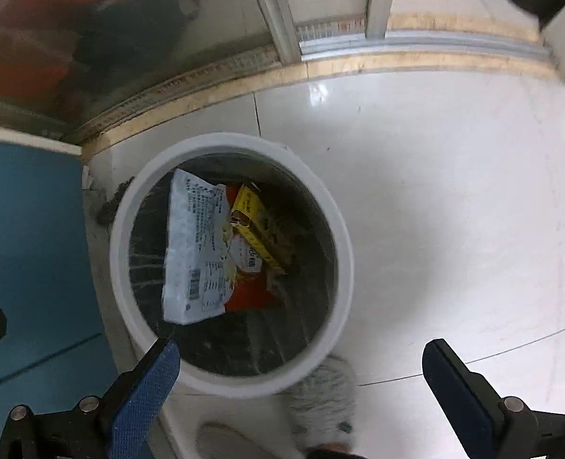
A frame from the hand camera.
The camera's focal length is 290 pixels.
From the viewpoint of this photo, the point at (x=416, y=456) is 46.7 centimeters away.
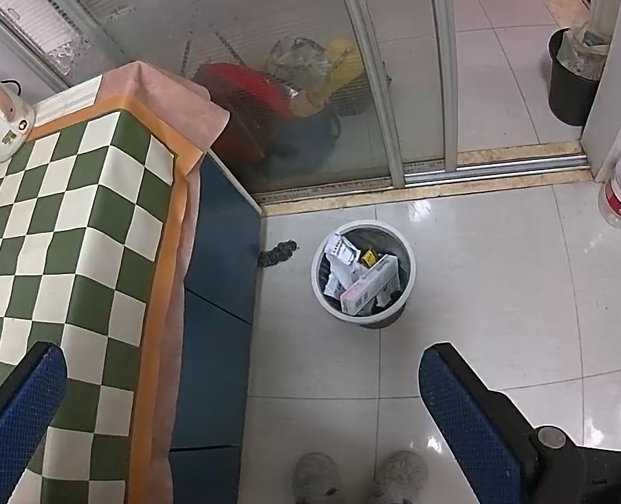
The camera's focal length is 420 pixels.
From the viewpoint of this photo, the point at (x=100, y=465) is 51.4 centimeters away.
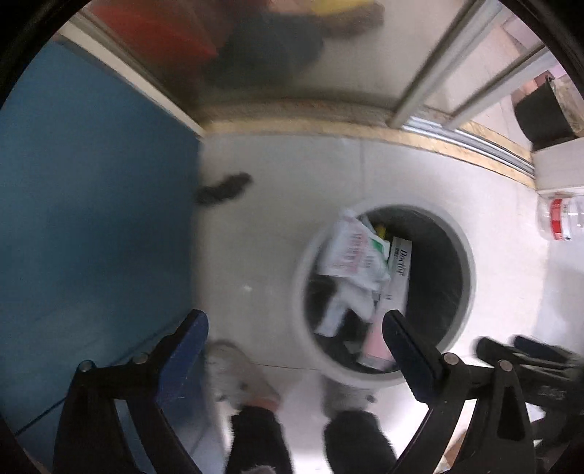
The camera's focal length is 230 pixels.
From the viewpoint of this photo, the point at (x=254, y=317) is 54.0 centimeters away.
